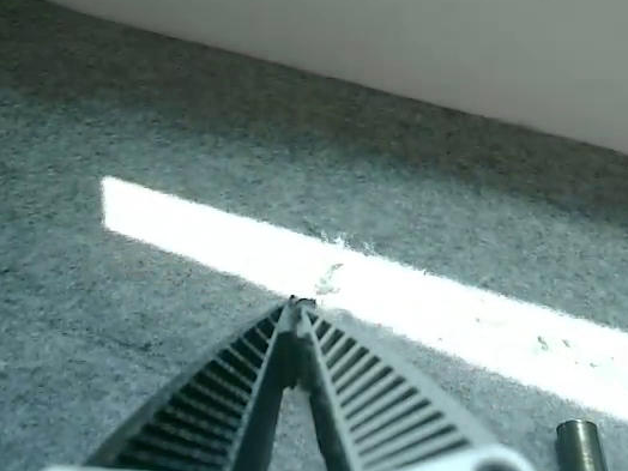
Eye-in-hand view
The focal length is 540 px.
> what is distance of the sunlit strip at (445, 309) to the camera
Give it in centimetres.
It's 29 centimetres away.
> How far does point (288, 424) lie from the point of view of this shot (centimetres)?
The depth is 24 centimetres.
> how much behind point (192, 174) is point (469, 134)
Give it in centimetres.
Looks like 7 centimetres.
